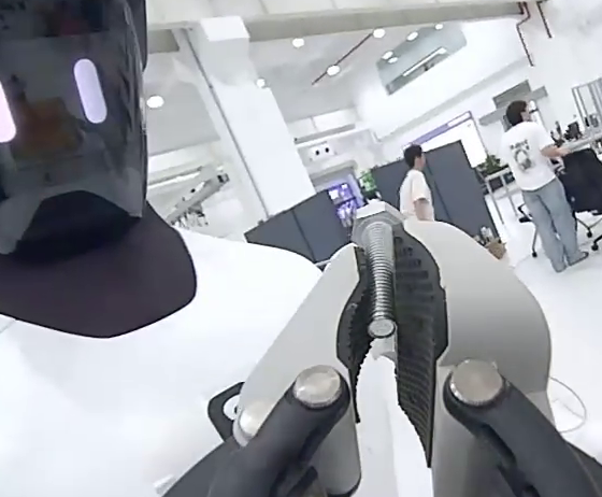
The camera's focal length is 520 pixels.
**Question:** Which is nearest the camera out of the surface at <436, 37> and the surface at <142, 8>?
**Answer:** The surface at <142, 8>

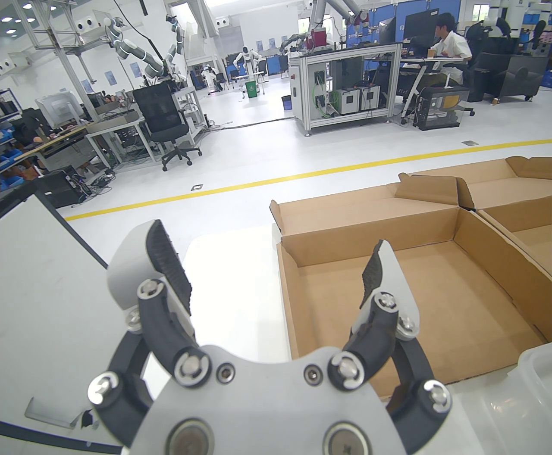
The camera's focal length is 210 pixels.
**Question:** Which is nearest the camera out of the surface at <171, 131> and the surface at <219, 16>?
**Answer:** The surface at <171, 131>

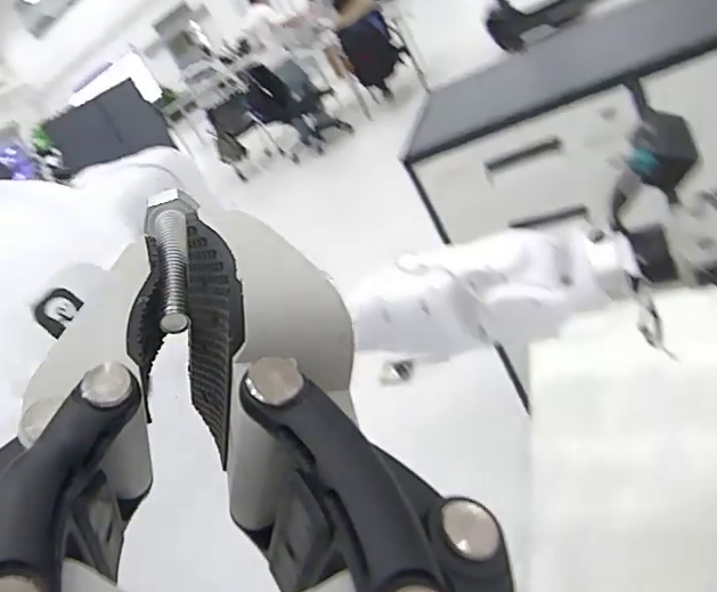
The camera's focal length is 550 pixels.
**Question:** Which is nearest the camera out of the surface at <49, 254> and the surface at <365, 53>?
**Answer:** The surface at <49, 254>

